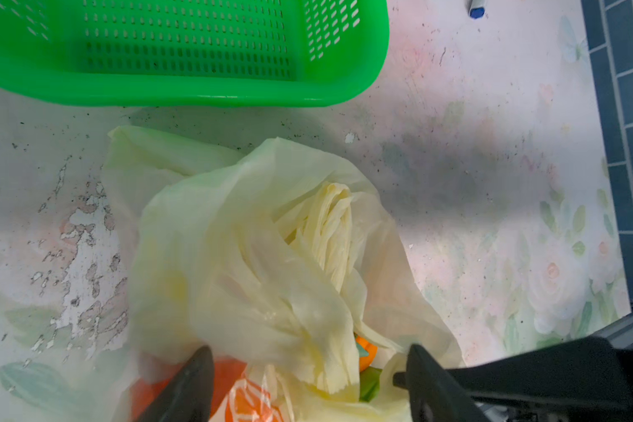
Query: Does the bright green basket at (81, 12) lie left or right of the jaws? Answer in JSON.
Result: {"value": "left"}
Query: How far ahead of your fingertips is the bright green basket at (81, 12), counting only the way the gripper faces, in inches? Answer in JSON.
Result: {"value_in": 8.0}
